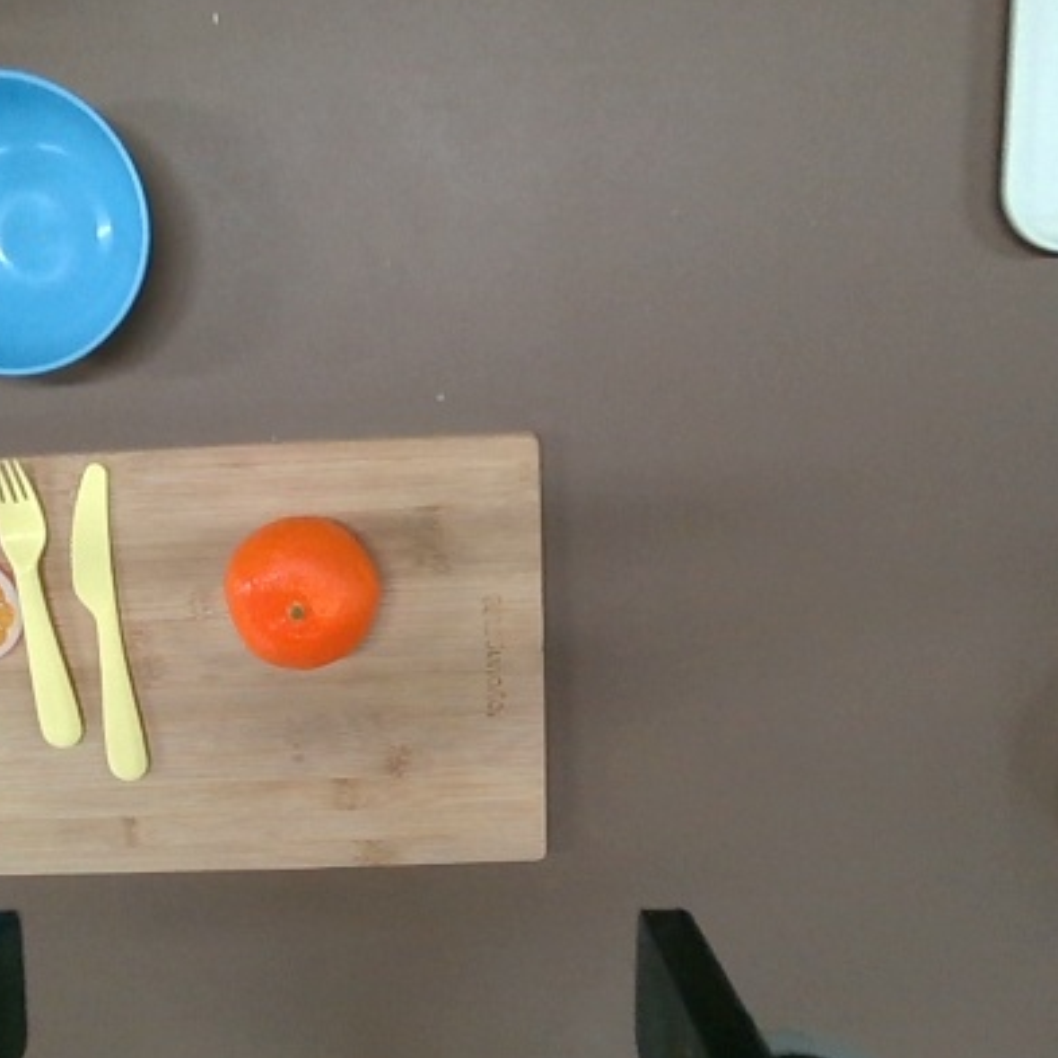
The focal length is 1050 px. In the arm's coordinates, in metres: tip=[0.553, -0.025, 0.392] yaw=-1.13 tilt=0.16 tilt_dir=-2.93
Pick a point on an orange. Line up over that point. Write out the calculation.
Orange: pixel (302, 580)
Where the gripper would land: (404, 480)
Gap right in the picture: about -0.047 m
Gap up in the picture: about -0.036 m
Picture right, in the arm's axes = (cos(yaw), sin(yaw)) = (cos(-1.13), sin(-1.13)) = (0.427, -0.904)
Picture up, in the arm's axes = (-sin(yaw), cos(yaw)) = (0.904, 0.427)
Move = gap right * picture right + gap up * picture up = -0.047 * (0.427, -0.904) + (-0.036) * (0.904, 0.427) = (-0.053, 0.027) m
Target = tip + move = (0.553, -0.025) + (-0.053, 0.027) = (0.500, 0.002) m
Length of the move = sqrt((-0.053)^2 + 0.027^2) = 0.059 m
Lined up already (within 0.02 m)? 0.059 >= 0.02, so no
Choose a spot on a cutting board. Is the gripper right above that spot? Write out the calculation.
Cutting board: pixel (399, 755)
Where the gripper would land: (404, 480)
Gap right in the picture: about -0.005 m
Gap up in the picture: about -0.151 m
Picture right, in the arm's axes = (cos(yaw), sin(yaw)) = (cos(-1.13), sin(-1.13)) = (0.427, -0.904)
Picture up, in the arm's axes = (-sin(yaw), cos(yaw)) = (0.904, 0.427)
Move = gap right * picture right + gap up * picture up = -0.005 * (0.427, -0.904) + (-0.151) * (0.904, 0.427) = (-0.139, -0.060) m
Target = tip + move = (0.553, -0.025) + (-0.139, -0.060) = (0.414, -0.085) m
Length of the move = sqrt((-0.139)^2 + (-0.060)^2) = 0.151 m
Lined up (within 0.02 m)? 0.151 >= 0.02, so no
